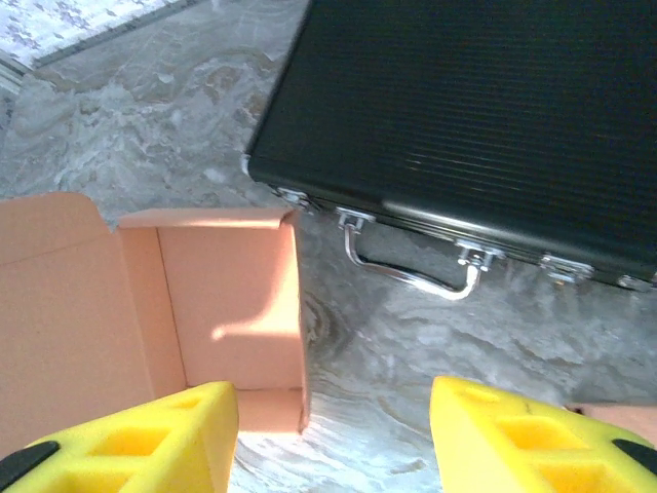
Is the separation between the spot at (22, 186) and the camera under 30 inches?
Yes.
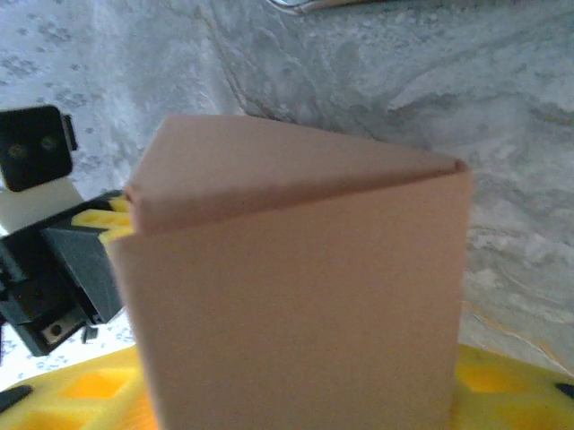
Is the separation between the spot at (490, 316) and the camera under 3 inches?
No.
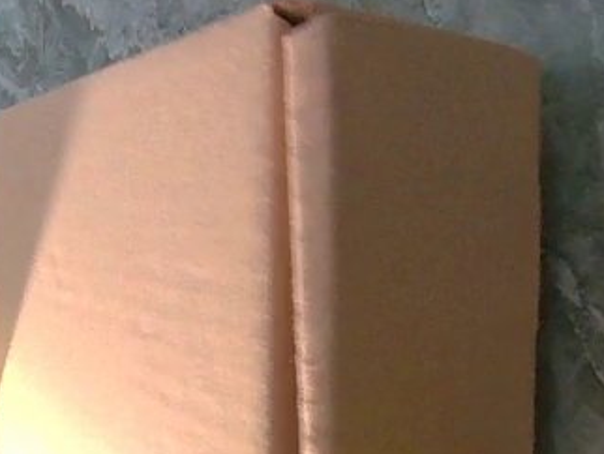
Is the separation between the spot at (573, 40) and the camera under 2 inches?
No.
